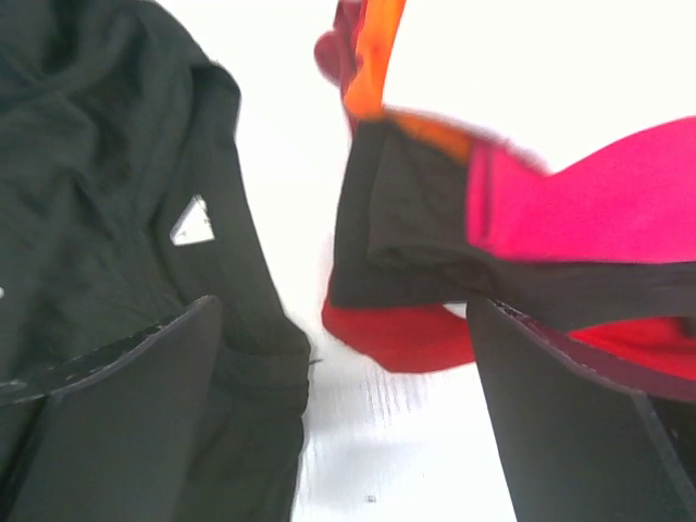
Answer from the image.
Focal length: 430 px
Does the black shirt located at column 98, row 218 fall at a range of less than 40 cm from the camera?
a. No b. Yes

b. Yes

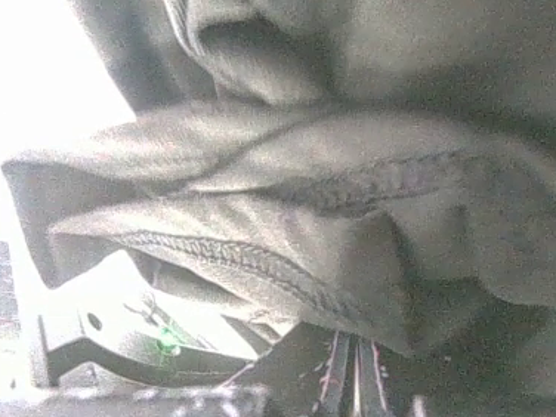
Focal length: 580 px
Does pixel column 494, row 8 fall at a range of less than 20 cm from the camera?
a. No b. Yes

b. Yes

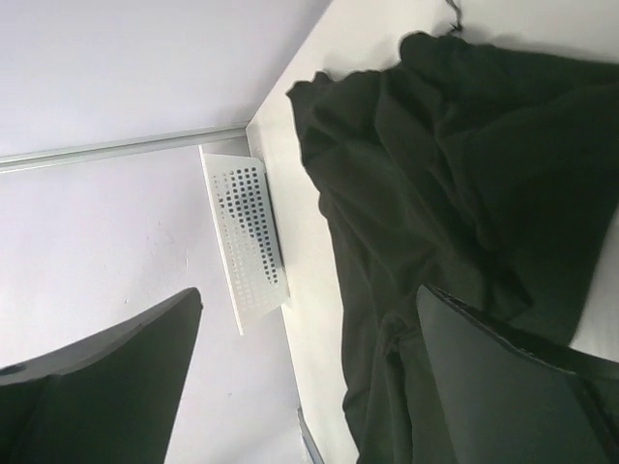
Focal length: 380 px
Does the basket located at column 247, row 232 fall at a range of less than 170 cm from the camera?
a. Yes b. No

a. Yes

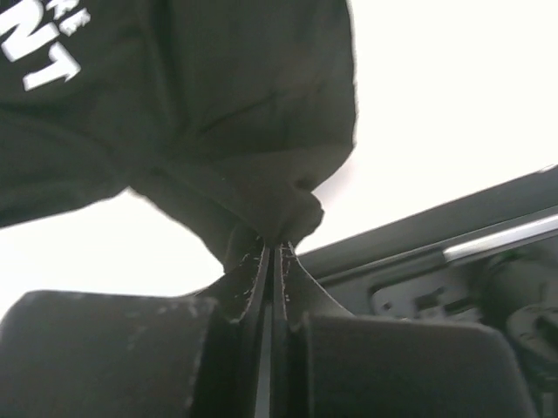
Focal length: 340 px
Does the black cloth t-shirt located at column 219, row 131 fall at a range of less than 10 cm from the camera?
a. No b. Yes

a. No

